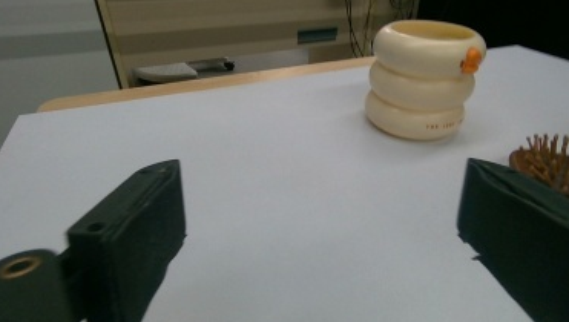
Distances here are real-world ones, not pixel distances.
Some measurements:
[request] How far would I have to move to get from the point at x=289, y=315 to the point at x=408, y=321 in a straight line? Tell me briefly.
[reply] Best guess: 2.6 inches.
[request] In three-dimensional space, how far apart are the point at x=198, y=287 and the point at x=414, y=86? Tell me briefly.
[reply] Roughly 9.7 inches.
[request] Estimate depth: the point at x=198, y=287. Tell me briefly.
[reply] Roughly 7.8 inches.
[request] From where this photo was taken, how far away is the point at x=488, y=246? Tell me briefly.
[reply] It's 3.2 inches away.
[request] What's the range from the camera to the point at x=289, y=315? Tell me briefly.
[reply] Its depth is about 7.3 inches.
